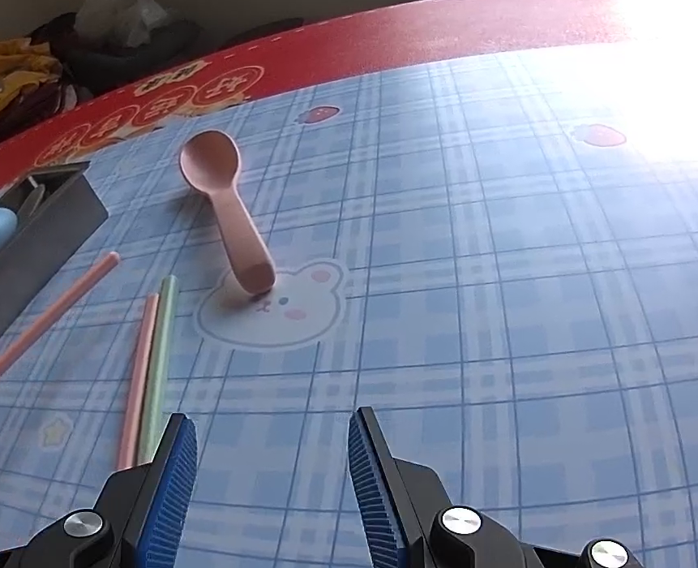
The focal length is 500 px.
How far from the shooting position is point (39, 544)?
6.0 centimetres

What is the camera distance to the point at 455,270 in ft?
0.623

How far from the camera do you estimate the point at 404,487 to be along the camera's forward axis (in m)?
0.088

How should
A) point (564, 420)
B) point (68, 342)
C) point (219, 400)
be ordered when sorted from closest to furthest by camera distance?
point (564, 420) < point (219, 400) < point (68, 342)

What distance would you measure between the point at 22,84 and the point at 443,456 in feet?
3.400

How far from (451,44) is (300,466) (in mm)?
344

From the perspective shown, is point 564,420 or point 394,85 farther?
point 394,85

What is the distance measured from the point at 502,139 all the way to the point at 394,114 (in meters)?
0.077

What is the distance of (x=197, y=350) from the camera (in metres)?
0.195

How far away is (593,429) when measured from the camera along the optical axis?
0.130 meters

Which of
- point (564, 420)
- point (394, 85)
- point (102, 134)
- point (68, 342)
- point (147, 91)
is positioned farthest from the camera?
point (147, 91)

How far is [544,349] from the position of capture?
15.5cm

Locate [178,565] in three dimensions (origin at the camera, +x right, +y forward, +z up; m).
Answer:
(-0.049, 0.129, -0.086)

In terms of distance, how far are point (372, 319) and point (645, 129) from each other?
0.185m

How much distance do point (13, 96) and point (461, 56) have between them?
83.5cm

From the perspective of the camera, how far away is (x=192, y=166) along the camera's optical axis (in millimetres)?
287

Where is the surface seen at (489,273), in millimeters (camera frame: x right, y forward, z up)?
(53, 185, 4)

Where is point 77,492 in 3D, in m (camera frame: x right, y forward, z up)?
(-0.099, 0.156, -0.078)

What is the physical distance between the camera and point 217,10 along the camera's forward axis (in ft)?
3.721

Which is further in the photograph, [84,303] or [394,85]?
[394,85]

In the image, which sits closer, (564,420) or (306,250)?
(564,420)

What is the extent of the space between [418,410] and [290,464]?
43mm

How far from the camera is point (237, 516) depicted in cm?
13.8
